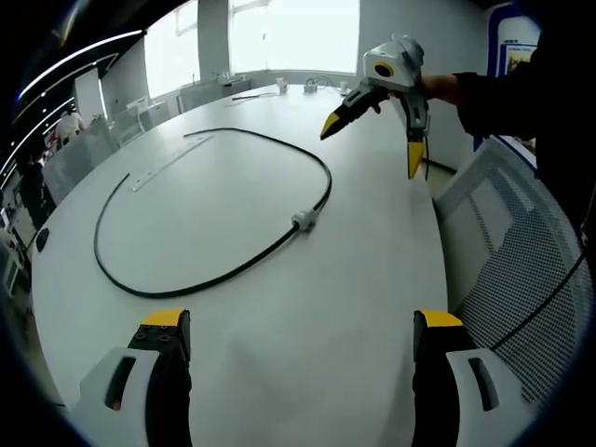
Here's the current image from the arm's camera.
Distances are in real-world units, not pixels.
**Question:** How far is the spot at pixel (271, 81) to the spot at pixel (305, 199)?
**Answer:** Approximately 280.6 cm.

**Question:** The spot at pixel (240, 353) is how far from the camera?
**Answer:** Approximately 14.3 cm.

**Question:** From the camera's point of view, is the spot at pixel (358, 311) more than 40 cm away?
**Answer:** No.

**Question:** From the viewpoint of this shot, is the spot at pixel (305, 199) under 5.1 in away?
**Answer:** No.

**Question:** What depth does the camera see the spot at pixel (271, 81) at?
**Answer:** Approximately 221.5 cm.

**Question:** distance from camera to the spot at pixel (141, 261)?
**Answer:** Approximately 20.3 cm.

